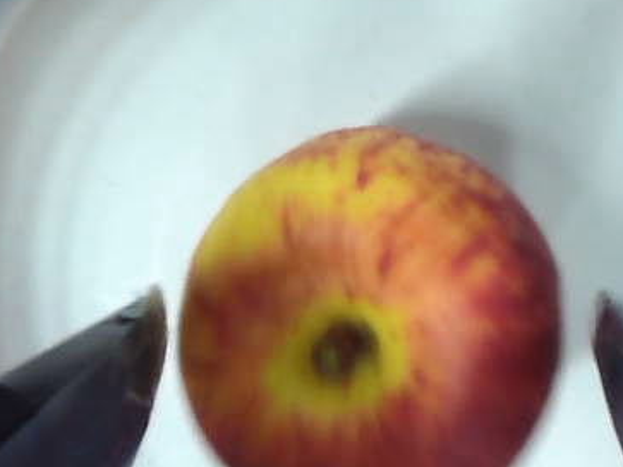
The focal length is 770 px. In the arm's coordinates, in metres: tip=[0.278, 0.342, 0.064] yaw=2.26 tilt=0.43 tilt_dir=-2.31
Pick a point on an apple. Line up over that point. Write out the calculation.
Apple: at (369, 328)
Where the gripper would land: (382, 313)
Error right in the picture ≈ -0.001 m
Error up in the picture ≈ 0.000 m
Picture right, in the arm's axes = (cos(yaw), sin(yaw)) = (cos(2.26), sin(2.26)) = (-0.636, 0.772)
Picture up, in the arm's axes = (-sin(yaw), cos(yaw)) = (-0.772, -0.636)
Move = error right · picture right + error up · picture up = -0.001 · (-0.636, 0.772) + 0.000 · (-0.772, -0.636) = (0.001, -0.001) m
New position = tip + move = (0.278, 0.342) + (0.001, -0.001) = (0.279, 0.341) m
Length of the move = √(0.001² + (-0.001)²) = 0.001 m
Lined up already (within 0.02 m)? 0.001 < 0.02, so yes
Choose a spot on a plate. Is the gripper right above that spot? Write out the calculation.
Plate: at (508, 11)
Where the gripper would land: (382, 313)
Error right in the picture ≈ 0.026 m
Error up in the picture ≈ 0.063 m
Picture right, in the arm's axes = (cos(yaw), sin(yaw)) = (cos(2.26), sin(2.26)) = (-0.636, 0.772)
Picture up, in the arm's axes = (-sin(yaw), cos(yaw)) = (-0.772, -0.636)
Move = error right · picture right + error up · picture up = 0.026 · (-0.636, 0.772) + 0.063 · (-0.772, -0.636) = (-0.065, -0.020) m
New position = tip + move = (0.278, 0.342) + (-0.065, -0.020) = (0.213, 0.322) m
Length of the move = √((-0.065)² + (-0.020)²) = 0.068 m
Lined up (within 0.02 m)? 0.068 ≥ 0.02, so no
